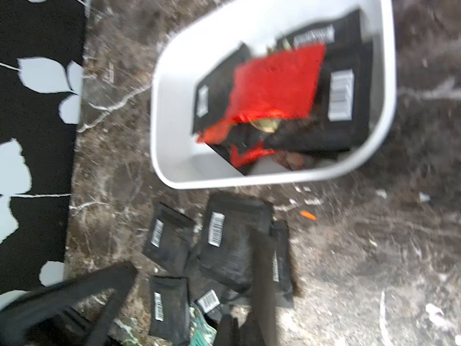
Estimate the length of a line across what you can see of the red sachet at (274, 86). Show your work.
Actual size ≈ 5.4 cm
Opposite edges: (272, 55), (276, 118)
Size in pixels = √((276 - 272)² + (118 - 55)²) = 63 px
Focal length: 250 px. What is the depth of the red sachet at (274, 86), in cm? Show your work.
Depth = focal length × actual size / size in pixels = 250 × 5.4 / 63 = 21.4 cm
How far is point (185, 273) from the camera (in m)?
0.329
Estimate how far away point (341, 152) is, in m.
0.201
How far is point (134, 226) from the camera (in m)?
0.411
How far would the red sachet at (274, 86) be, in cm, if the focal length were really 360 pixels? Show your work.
Depth = focal length × actual size / size in pixels = 360 × 5.4 / 63 = 30.9 cm
